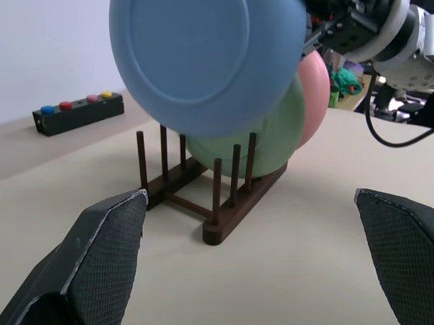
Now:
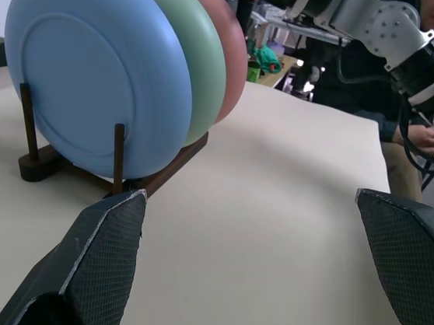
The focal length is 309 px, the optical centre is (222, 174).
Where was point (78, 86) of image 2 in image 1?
[182, 130]
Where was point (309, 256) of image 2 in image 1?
hidden
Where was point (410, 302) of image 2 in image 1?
on the gripper
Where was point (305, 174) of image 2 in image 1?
hidden
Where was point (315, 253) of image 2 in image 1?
hidden
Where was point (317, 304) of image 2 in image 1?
out of view
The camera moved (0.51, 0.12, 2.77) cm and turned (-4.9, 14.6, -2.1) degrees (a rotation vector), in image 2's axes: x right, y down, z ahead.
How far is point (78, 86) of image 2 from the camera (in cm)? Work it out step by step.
Same point in image 1: (182, 130)
Lens distortion: small
Corrected for the turn = (182, 130) rotated by (4.9, -14.6, 2.1) degrees = (98, 95)
Disparity in x = 98 - 78 = 20 px
Pixels from centre = 98 - 222 = -124 px
Depth = (focal length × move right - pixels from centre × move ahead) / disparity = (309 × 0.51 - (-124) × 2.77) / 20 = (157.59 - (-343.48)) / 20 = 501.07 / 20 = 25.1 cm
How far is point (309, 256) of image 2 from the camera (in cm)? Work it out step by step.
Same point in image 1: hidden, so can't triangulate
Depth ≈ 29.8 cm
